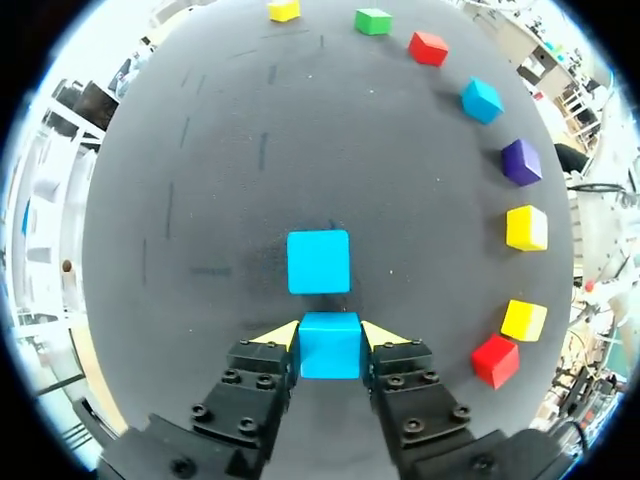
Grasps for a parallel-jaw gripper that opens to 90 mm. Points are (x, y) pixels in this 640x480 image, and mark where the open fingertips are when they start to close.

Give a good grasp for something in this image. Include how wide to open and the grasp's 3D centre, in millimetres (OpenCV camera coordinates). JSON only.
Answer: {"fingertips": [[278, 262], [365, 260]], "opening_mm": 53, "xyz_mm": [-5, 10, 125]}

